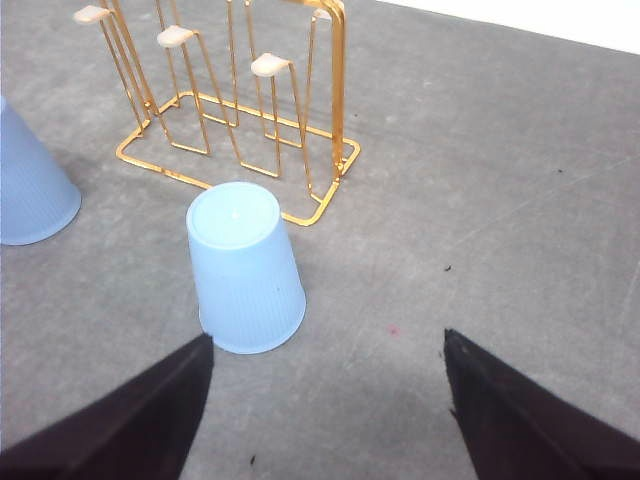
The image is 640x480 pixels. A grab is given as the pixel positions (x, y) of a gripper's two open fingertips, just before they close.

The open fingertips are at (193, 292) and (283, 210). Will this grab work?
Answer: Yes

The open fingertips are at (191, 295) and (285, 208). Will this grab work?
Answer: Yes

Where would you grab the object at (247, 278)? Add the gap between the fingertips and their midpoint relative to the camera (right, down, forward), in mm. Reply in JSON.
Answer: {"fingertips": [[177, 270], [303, 240]], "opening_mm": 83, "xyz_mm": [-56, 11, 293]}

